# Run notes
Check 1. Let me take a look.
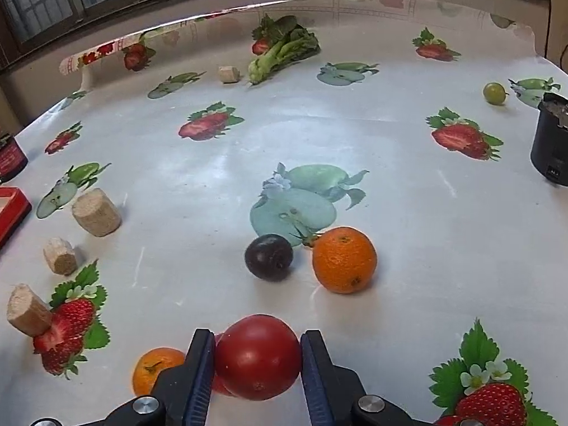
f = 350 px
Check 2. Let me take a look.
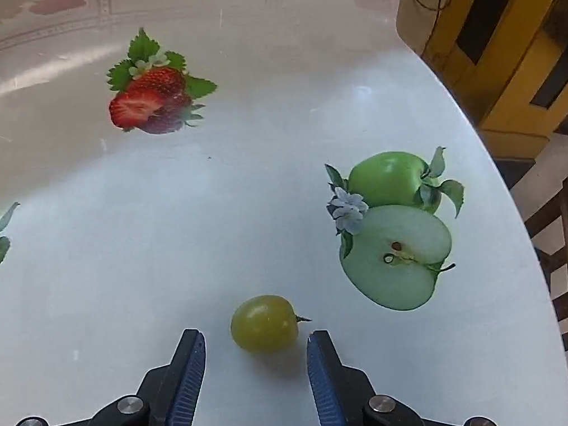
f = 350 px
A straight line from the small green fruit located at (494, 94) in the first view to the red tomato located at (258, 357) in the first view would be 38.9 centimetres long.
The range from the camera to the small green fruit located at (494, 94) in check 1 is 29.2 centimetres.
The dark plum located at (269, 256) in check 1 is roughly 2.9 centimetres across.
